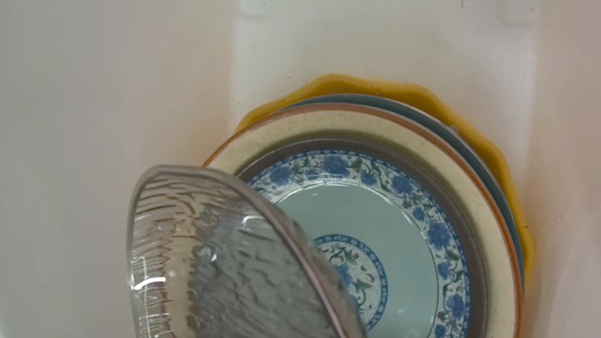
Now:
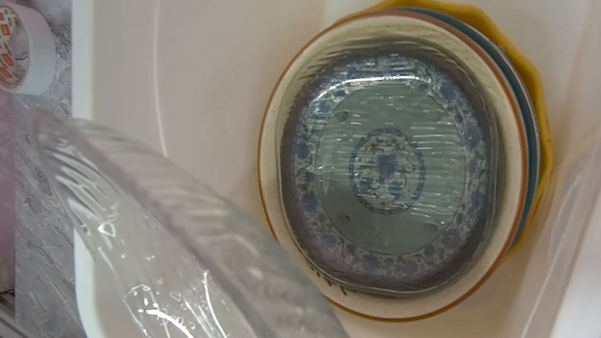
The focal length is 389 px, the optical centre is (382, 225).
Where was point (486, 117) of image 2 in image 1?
[454, 211]
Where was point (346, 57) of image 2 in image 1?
[268, 160]
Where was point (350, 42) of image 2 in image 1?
[272, 143]
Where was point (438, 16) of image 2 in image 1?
[379, 101]
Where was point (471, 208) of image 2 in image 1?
[452, 318]
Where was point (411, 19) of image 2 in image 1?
[346, 108]
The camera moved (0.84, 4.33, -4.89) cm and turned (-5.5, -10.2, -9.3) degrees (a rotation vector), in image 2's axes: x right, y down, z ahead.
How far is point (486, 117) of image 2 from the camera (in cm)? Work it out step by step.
Match in image 1: (454, 211)
Lens distortion: small, but non-square pixels can throw off triangulation
Depth ≈ 22.2 cm
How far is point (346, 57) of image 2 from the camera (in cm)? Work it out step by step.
Match in image 1: (268, 160)
Lens distortion: small, but non-square pixels can throw off triangulation
Depth ≈ 24.4 cm
